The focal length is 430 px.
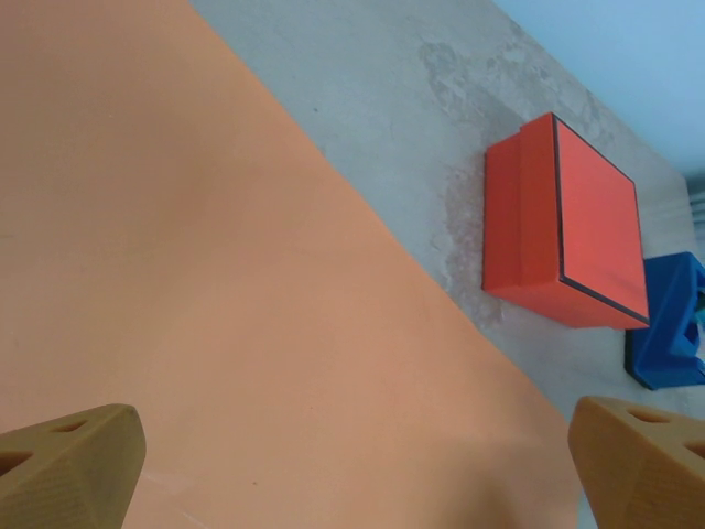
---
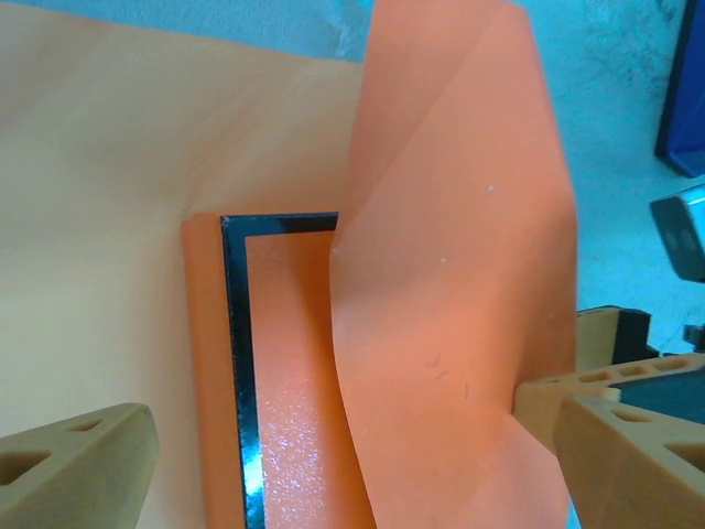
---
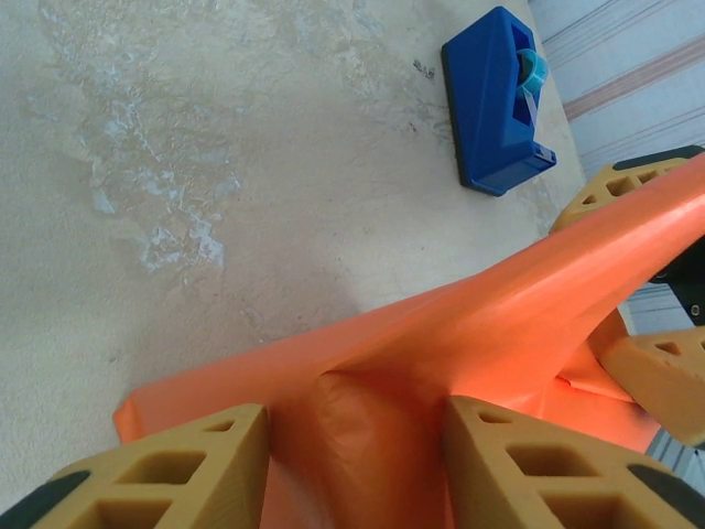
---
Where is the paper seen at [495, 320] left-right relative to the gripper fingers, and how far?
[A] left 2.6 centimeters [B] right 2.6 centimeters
[B] right 2.6 centimeters
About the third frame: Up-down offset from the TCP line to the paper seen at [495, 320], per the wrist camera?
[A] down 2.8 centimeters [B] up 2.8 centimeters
[B] up 2.8 centimeters
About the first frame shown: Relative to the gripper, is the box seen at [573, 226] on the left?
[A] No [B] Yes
[A] No
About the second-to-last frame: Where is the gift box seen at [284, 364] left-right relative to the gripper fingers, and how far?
Left 1.8 centimeters
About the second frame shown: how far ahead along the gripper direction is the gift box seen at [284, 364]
2.4 centimeters
